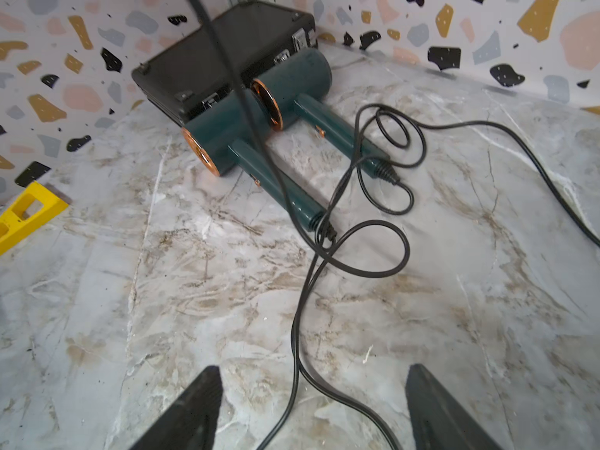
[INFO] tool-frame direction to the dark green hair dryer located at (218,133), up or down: up
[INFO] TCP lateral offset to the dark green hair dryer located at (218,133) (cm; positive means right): -13.2
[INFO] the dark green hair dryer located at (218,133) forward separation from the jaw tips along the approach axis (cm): 30.1
